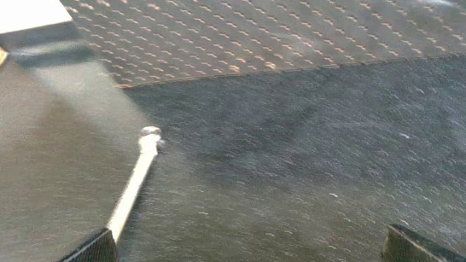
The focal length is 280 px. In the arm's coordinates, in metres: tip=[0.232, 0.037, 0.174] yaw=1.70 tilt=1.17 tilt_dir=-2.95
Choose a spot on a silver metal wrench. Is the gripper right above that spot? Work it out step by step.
Silver metal wrench: at (133, 191)
Going straight down, the gripper lands: below the image
Offset right in the image: about -0.172 m
Offset up in the image: about 0.126 m
Image right, in the arm's axes = (cos(yaw), sin(yaw)) = (cos(1.70), sin(1.70)) = (-0.129, 0.992)
Image up, in the arm's axes = (-sin(yaw), cos(yaw)) = (-0.992, -0.129)
Move = offset right * image right + offset up * image up = -0.172 * (-0.129, 0.992) + 0.126 * (-0.992, -0.129) = (-0.103, -0.187) m
Goal = tip + move = (0.232, 0.037) + (-0.103, -0.187) = (0.129, -0.150) m
Distance to move = sqrt((-0.103)^2 + (-0.187)^2) = 0.213 m
Lined up (within 0.02 m)? 0.213 >= 0.02, so no
